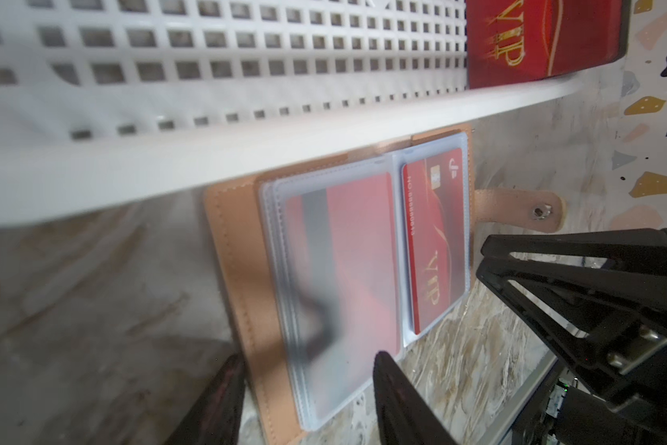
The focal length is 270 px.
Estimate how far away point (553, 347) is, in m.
0.15
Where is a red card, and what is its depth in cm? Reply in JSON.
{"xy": [433, 177], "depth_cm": 13.5}
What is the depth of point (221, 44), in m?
0.08
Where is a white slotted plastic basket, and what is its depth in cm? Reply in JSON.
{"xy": [99, 72], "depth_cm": 6.6}
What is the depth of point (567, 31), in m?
0.12
